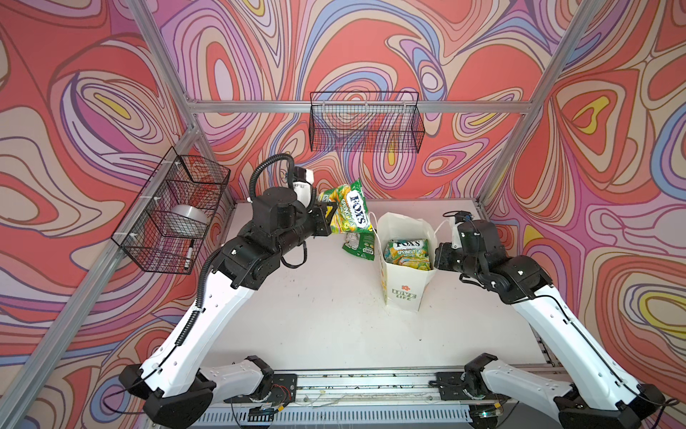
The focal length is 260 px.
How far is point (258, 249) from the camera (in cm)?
44.2
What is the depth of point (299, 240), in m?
0.508
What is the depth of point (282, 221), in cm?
43.9
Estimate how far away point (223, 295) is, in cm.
39.6
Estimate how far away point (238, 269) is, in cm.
40.6
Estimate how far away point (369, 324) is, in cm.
87.1
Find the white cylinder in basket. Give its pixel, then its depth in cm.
(184, 216), 70.2 cm
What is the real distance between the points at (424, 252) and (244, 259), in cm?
56.5
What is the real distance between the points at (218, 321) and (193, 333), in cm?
3.5
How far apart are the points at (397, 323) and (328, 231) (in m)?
0.501
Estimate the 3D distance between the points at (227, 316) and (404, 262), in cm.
53.2
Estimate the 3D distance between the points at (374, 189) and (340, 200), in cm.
65.4
